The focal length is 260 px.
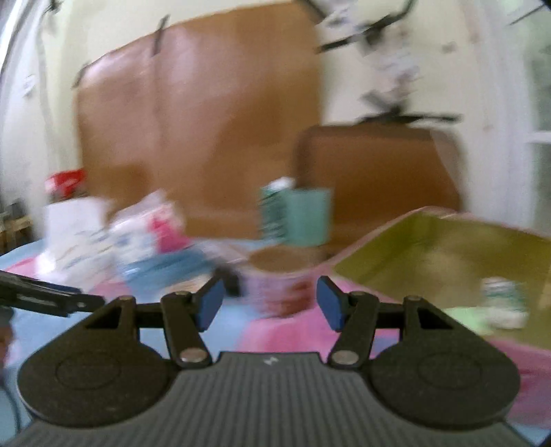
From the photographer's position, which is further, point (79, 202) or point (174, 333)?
point (79, 202)

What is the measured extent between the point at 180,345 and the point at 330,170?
469 millimetres

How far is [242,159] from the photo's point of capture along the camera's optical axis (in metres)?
0.543

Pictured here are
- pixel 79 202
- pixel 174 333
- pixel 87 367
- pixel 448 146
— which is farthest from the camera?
pixel 448 146

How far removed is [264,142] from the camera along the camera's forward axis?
520 millimetres

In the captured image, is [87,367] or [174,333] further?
[174,333]

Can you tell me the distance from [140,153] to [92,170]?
0.732 ft

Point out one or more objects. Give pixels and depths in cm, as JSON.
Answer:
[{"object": "open yellow-green box", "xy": [430, 248], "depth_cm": 38.5}, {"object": "pink-printed paper cup", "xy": [279, 285], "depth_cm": 25.1}]

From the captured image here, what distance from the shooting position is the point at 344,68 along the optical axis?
1.455ft

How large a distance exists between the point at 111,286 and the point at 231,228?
0.308 meters

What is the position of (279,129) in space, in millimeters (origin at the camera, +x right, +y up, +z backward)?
(20, 194, -504)

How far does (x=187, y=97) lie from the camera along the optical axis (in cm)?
52.5

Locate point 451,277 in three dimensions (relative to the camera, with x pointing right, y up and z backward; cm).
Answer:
(26.9, -8.0, -30.5)

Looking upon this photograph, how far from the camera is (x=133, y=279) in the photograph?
275mm

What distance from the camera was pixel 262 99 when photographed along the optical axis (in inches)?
19.12

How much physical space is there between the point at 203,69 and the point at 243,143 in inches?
8.05

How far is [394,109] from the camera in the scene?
0.441 m

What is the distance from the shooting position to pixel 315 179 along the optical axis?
1.634ft
